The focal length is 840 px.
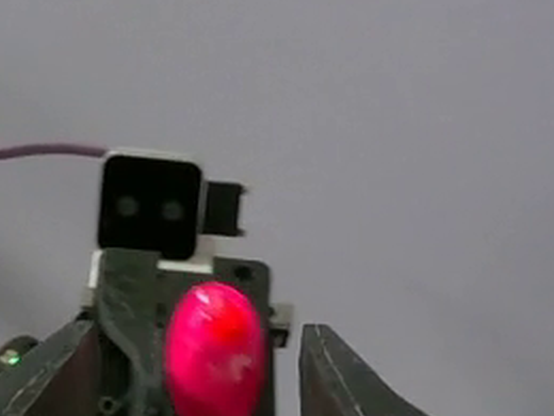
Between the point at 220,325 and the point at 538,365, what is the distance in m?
0.674

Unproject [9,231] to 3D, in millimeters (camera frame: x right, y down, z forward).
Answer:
(-216, 19, 664)

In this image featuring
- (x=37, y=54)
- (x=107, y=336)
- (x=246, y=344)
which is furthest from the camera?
(x=37, y=54)

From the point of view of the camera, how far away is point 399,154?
705 millimetres

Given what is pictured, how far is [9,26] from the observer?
63.2cm

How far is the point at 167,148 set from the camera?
670 millimetres

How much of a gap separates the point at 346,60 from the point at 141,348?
1.523 ft

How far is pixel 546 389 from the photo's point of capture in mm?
782

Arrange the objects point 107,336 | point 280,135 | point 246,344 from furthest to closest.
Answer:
point 280,135
point 107,336
point 246,344

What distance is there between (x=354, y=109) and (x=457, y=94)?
86mm

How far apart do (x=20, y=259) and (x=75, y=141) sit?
107 millimetres

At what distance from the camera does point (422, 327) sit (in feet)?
2.460

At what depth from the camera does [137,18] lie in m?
0.645

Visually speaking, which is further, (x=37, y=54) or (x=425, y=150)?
(x=425, y=150)

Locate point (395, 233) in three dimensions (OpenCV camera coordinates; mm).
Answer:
(100, 22, 723)

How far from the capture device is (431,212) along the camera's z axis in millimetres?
723

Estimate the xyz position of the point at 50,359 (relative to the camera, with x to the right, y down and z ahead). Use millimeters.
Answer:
(-33, 22, 119)

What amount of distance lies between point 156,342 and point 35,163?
437mm

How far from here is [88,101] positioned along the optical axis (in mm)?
654

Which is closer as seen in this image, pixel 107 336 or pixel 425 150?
pixel 107 336

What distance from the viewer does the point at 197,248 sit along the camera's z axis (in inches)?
13.26

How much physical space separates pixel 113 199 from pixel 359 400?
0.234 meters

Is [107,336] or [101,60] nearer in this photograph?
[107,336]
